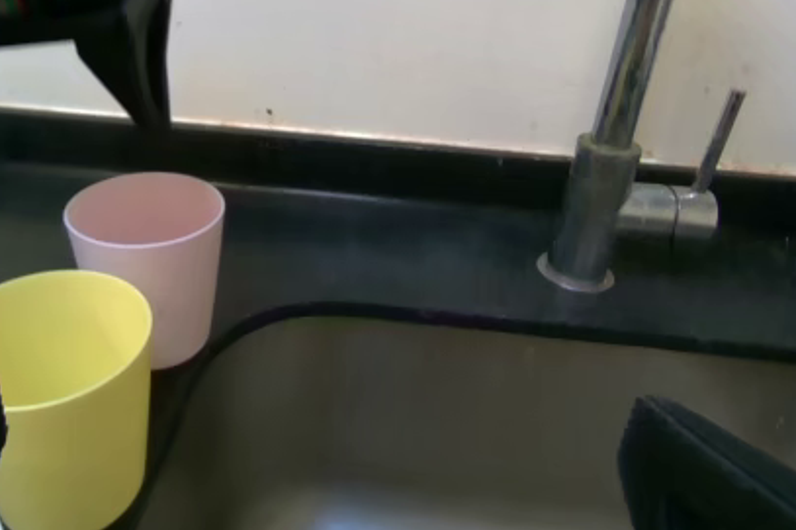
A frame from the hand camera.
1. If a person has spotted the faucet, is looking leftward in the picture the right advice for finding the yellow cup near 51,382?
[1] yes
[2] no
1
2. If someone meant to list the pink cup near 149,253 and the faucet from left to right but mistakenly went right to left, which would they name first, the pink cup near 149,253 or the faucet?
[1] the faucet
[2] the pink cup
1
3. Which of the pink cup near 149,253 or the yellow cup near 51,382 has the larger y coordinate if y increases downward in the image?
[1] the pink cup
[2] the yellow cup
2
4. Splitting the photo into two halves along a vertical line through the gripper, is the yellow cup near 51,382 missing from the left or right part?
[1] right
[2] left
1
